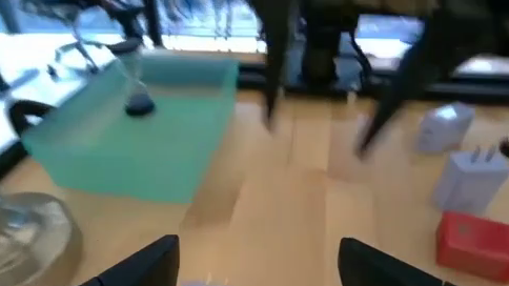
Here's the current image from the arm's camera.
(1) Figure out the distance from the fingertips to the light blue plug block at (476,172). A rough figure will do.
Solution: 29cm.
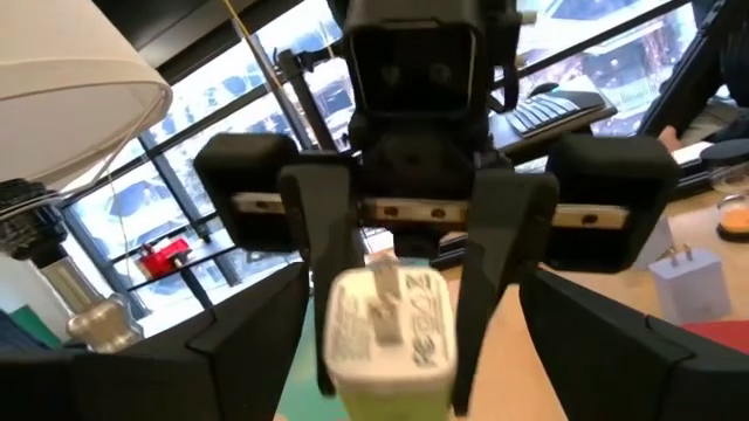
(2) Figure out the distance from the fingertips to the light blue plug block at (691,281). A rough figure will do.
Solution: 34cm.
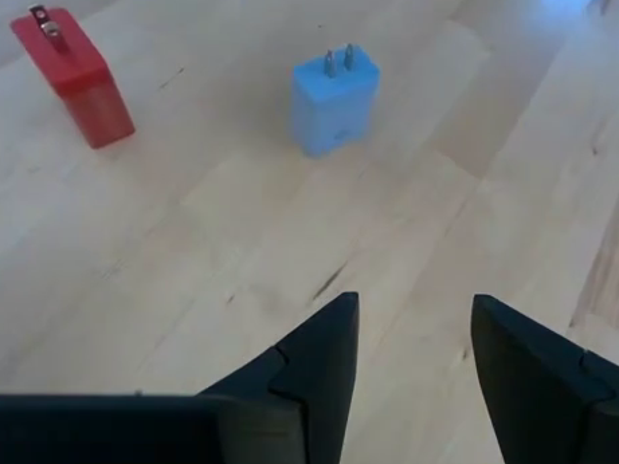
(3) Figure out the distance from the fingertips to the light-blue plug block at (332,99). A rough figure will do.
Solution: 16cm.
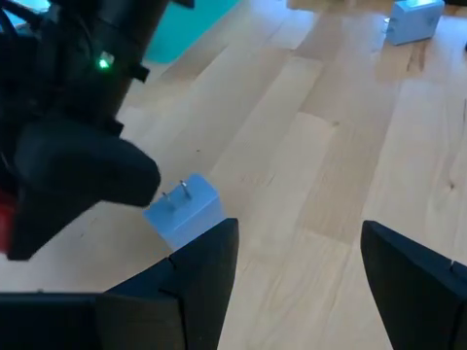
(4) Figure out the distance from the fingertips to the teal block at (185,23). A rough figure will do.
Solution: 40cm.
